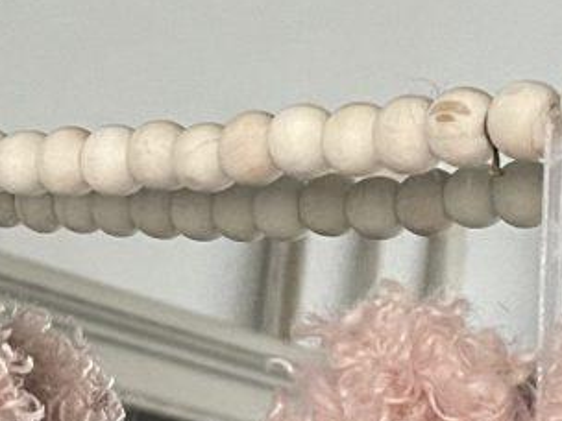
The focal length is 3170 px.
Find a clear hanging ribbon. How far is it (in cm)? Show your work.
Location: (559, 240)
Opposite edges: (538, 381), (561, 117)
Size in the image = √((561 − 538)² + (381 − 117)²) = 265 px
Actual size ≈ 5.7 cm
Depth = focal length × actual size / size in the image = 3170 × 5.7 / 265 = 68.2 cm
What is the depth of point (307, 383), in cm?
69.3
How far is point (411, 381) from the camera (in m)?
0.681
